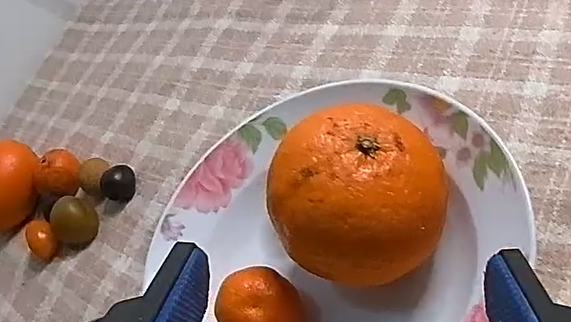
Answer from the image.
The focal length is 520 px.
Suppose a caption reads 'the big orange near (359,189) appears on the right side of the small dark fruit near (117,181)'. Is the caption correct?
(1) no
(2) yes
Answer: 2
If someone who confuses left with right were asked to point at the object on the right here, which would they point at, the big orange near (359,189) or the small dark fruit near (117,181)?
(1) the big orange
(2) the small dark fruit
Answer: 2
Lowering the maximum range of a depth filter until one of the big orange near (359,189) or the small dark fruit near (117,181) is dropped, which goes first?
(1) the small dark fruit
(2) the big orange
Answer: 1
